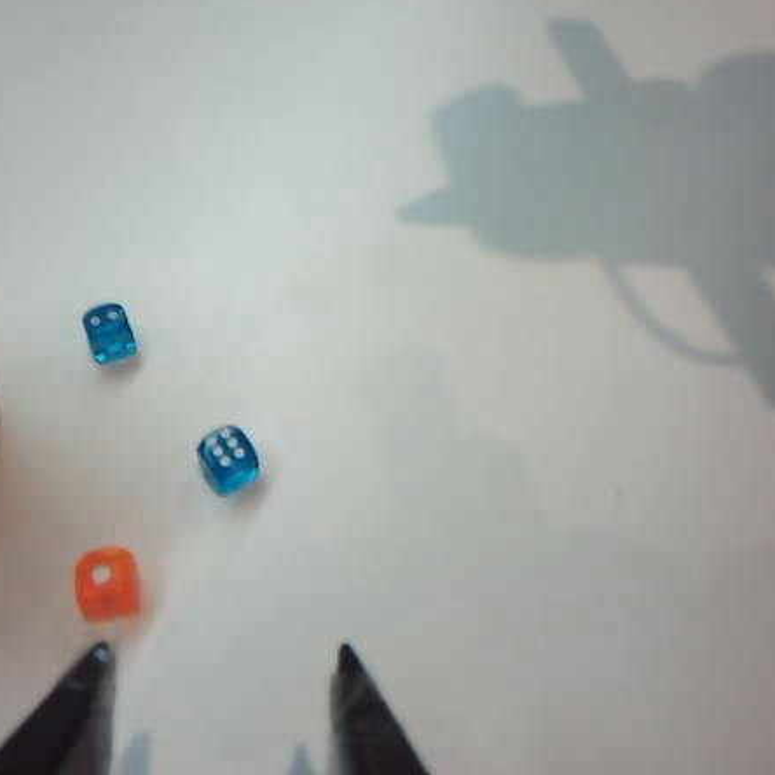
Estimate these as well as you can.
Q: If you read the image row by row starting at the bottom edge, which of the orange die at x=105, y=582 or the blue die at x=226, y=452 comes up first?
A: the orange die
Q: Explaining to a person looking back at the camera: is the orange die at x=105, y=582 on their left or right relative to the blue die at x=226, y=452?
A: right
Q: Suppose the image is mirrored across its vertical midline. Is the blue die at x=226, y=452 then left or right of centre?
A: right
